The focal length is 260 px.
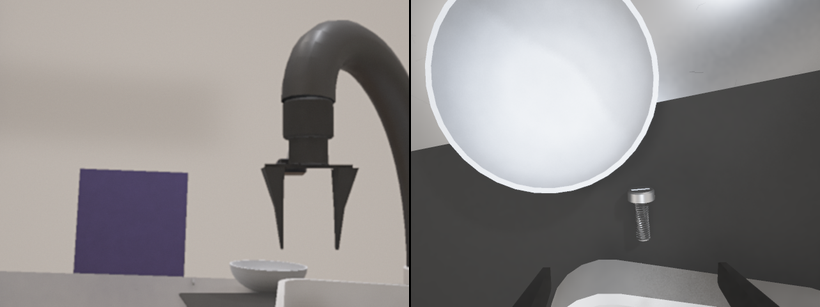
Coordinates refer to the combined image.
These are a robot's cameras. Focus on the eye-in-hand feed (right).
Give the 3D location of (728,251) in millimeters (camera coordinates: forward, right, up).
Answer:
(198, 88, -77)

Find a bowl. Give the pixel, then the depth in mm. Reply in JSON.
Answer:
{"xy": [542, 87], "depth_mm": 172}

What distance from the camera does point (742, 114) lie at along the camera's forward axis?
0.185 metres

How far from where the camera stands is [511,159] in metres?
0.161

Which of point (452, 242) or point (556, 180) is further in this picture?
point (452, 242)

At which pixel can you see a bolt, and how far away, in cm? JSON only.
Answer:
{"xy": [641, 209], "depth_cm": 17.6}

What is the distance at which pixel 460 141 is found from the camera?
5.64 inches

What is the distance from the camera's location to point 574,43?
0.170 m

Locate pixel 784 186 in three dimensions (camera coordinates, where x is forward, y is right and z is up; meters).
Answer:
(0.194, 0.128, -0.025)

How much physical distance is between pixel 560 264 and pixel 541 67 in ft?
0.470

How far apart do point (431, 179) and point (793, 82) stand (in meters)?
0.268

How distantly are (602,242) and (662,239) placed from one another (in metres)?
0.046

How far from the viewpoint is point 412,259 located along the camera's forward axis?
0.612 ft

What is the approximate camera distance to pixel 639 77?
157mm

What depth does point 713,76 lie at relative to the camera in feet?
0.599

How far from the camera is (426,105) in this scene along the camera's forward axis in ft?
0.575

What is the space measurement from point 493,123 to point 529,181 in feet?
0.156

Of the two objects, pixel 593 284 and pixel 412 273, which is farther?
pixel 412 273
